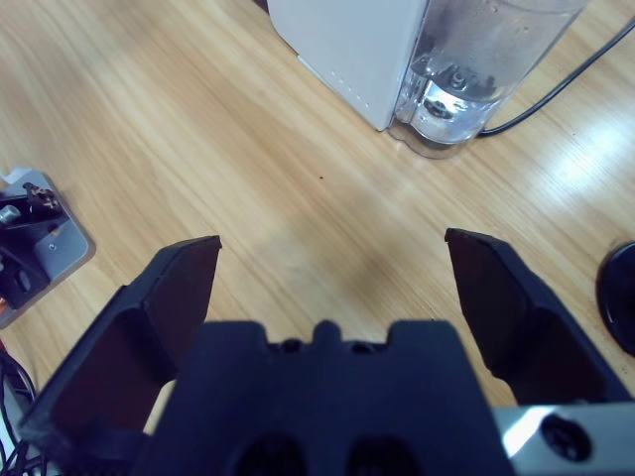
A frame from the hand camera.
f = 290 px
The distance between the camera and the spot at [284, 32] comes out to 302 millimeters.
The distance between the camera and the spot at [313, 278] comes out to 255 millimeters.
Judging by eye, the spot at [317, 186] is 276 millimeters from the camera.
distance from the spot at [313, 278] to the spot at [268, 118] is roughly 167 millimeters
